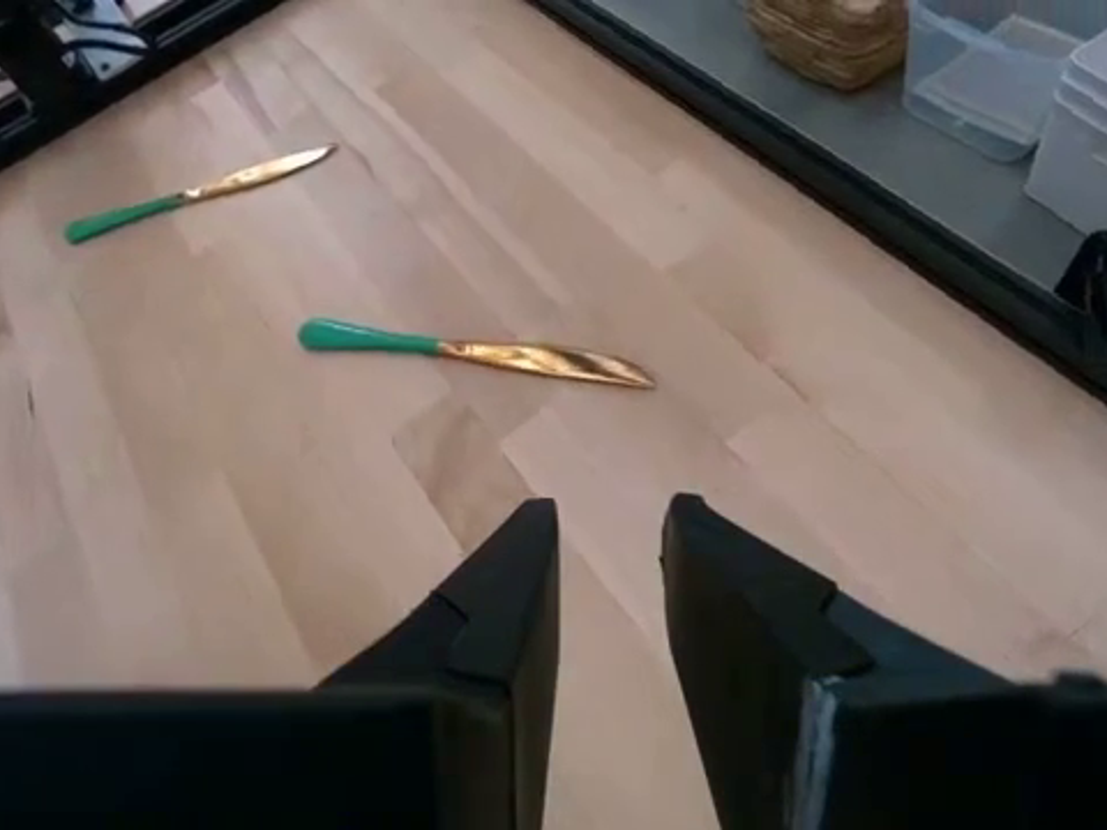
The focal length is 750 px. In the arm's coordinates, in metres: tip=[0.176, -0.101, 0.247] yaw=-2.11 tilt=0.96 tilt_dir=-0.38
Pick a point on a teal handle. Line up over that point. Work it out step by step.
Teal handle: at (326, 335)
Spot straight below the gripper: (696, 777)
Offset right in the picture ~ -0.201 m
Offset up in the picture ~ 0.258 m
Picture right, in the arm's axes = (cos(yaw), sin(yaw)) = (cos(-2.11), sin(-2.11)) = (-0.513, -0.858)
Picture up, in the arm's axes = (-sin(yaw), cos(yaw)) = (0.858, -0.513)
Move = offset right * picture right + offset up * picture up = -0.201 * (-0.513, -0.858) + 0.258 * (0.858, -0.513) = (0.324, 0.040) m
New position = tip + move = (0.176, -0.101) + (0.324, 0.040) = (0.500, -0.061) m
Distance to move = sqrt(0.324**2 + 0.040**2) = 0.326 m
Lined up before moving (within 0.02 m)? 0.326 >= 0.02, so no
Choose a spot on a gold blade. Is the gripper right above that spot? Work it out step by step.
Gold blade: at (552, 360)
Spot straight below the gripper: (696, 777)
Offset right in the picture ~ -0.057 m
Offset up in the picture ~ 0.218 m
Picture right, in the arm's axes = (cos(yaw), sin(yaw)) = (cos(-2.11), sin(-2.11)) = (-0.513, -0.858)
Picture up, in the arm's axes = (-sin(yaw), cos(yaw)) = (0.858, -0.513)
Move = offset right * picture right + offset up * picture up = -0.057 * (-0.513, -0.858) + 0.218 * (0.858, -0.513) = (0.216, -0.063) m
New position = tip + move = (0.176, -0.101) + (0.216, -0.063) = (0.392, -0.164) m
Distance to move = sqrt(0.216**2 + (-0.063)**2) = 0.225 m
Lined up (within 0.02 m)? 0.225 >= 0.02, so no
